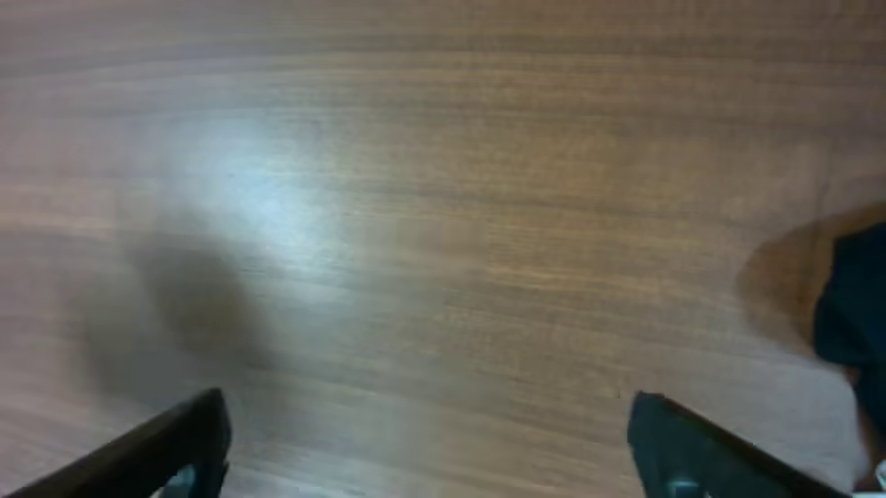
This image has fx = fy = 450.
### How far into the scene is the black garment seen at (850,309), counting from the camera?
20.5 centimeters.

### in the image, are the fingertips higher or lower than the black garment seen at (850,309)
Lower.

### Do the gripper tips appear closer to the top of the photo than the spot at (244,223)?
No.

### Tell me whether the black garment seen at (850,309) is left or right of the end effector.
Right.

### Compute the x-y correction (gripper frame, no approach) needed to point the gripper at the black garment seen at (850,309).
Right by 18.9 centimeters; down by 4.0 centimeters.

